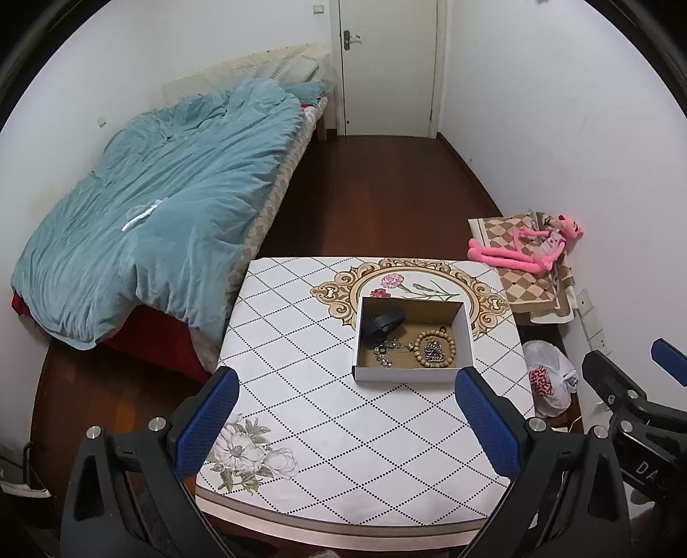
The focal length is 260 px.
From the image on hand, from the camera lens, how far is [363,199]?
146.6 centimetres

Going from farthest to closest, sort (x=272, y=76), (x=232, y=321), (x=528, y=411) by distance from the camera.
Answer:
(x=272, y=76) > (x=232, y=321) > (x=528, y=411)

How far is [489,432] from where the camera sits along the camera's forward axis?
0.246 ft

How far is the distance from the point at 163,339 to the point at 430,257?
1.099 m

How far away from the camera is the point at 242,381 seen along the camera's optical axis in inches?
15.98

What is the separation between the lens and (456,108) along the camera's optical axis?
156.2cm

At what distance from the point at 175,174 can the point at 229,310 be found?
1.936 feet

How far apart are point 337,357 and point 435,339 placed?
0.172 metres

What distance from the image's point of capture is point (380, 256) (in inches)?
47.00

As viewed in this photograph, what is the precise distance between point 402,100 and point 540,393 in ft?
7.626

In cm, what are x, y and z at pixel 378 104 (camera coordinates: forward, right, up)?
(186.4, 28.9, 163.7)

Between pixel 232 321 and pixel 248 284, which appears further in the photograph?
pixel 248 284

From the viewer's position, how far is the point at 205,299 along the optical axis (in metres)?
0.426

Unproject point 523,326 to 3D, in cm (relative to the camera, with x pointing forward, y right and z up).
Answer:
(88.7, 72.1, -14.3)

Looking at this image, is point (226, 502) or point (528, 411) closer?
point (226, 502)

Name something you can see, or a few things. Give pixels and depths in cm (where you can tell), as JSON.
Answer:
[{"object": "open white cardboard box", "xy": [406, 374], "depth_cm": 36.2}, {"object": "white plastic bag", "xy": [548, 378], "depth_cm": 60.5}, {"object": "black band", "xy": [385, 322]}, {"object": "shut door", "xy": [388, 64]}, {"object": "pink plush toy", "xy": [528, 249], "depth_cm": 87.3}, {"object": "wooden bead bracelet", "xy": [434, 349]}]

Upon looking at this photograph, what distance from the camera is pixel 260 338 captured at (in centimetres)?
45.6

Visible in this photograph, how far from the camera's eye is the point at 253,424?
36.1cm
